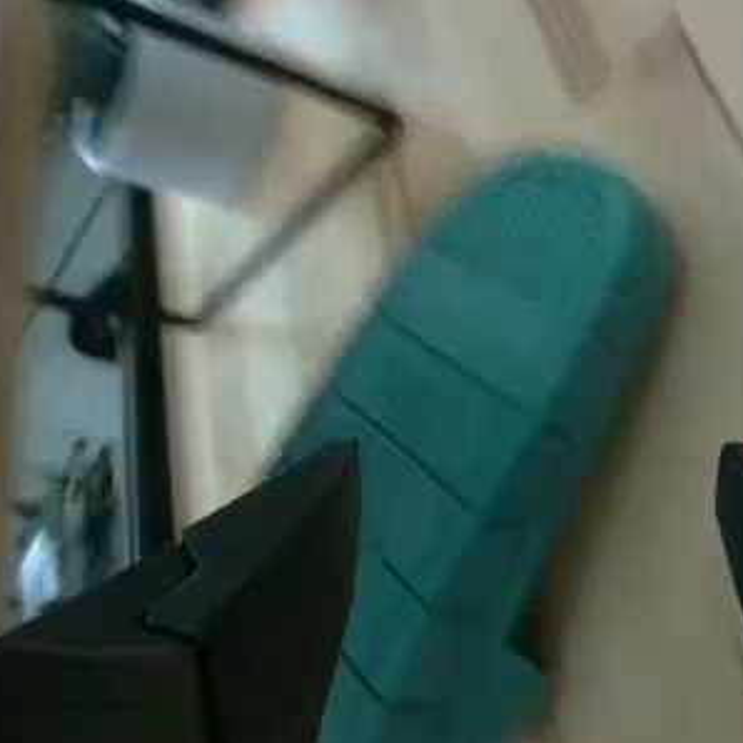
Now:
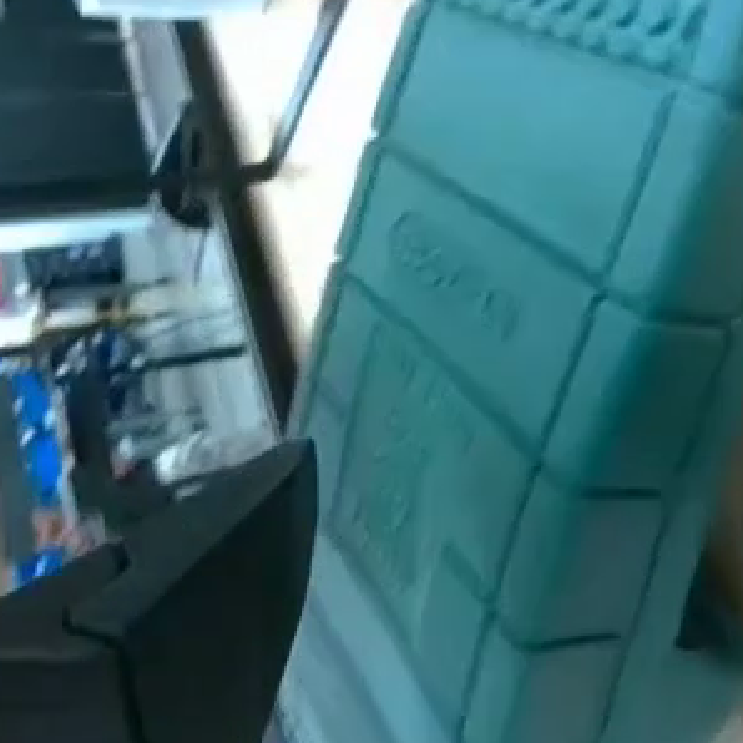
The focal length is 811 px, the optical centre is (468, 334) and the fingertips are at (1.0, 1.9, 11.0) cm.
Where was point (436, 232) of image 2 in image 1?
[412, 371]
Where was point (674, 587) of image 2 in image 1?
[514, 596]
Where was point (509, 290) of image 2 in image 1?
[457, 407]
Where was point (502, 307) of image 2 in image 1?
[449, 417]
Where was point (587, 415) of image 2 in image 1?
[498, 475]
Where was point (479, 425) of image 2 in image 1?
[426, 483]
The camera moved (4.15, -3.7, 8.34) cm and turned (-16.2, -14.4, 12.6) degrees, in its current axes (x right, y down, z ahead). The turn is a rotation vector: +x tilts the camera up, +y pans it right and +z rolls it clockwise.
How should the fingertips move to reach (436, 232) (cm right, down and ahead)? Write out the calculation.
Match in image 1: (412, 371)
Lens distortion: small
With the camera's turn undone = (412, 371) rotated by (16.2, 14.4, -12.6) degrees = (602, 126)
Disparity in x = 602 − 436 = 166 px
Pixels from centre = 602 − 468 = 134 px
Depth = (focal length × move right − pixels from centre × move ahead) ÷ disparity = (811 × 4.15 − 134 × 8.34) ÷ 166 = (3365.65 − 1117.56) ÷ 166 = 2248.09 ÷ 166 = 13.5 cm
Right of the camera = (x − centre x) × depth ÷ focal length = (436 − 468) × 13.5 ÷ 811 = -0.5 cm
Down from the camera = (y − centre y) × depth ÷ focal length = (232 − 334) × 13.5 ÷ 811 = -1.7 cm
Offset = (right, down, depth) − fingertips = (-0.5, -1.7, 13.5) − (1.0, 1.9, 11.0) = (-1.5, -3.6, 2.5) cm
Would the fingertips close on that exact spot? no
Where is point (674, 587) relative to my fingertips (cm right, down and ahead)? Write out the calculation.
Match in image 1: (514, 596)
Lens distortion: small
With the camera's turn undone = (514, 596) rotated by (16.2, 14.4, -12.6) degrees = (751, 327)
Disparity in y = 327 − 587 = -260 px
Pixels from centre = 327 − 334 = -7 px
Depth = (focal length × move down − pixels from centre × move ahead) ÷ disparity = (811 × (-3.7) − (-7) × 8.34) ÷ (-260) = (-3000.7 − (-58.38)) ÷ (-260) = -2942.32 ÷ (-260) = 11.3 cm
Right of the camera = (x − centre x) × depth ÷ focal length = (674 − 468) × 11.3 ÷ 811 = 2.9 cm
Down from the camera = (y − centre y) × depth ÷ focal length = (587 − 334) × 11.3 ÷ 811 = 3.5 cm
Offset = (right, down, depth) − fingertips = (2.9, 3.5, 11.3) − (1.0, 1.9, 11.0) = (1.9, 1.6, 0.3) cm
Would the fingertips close on that exact spot? maybe
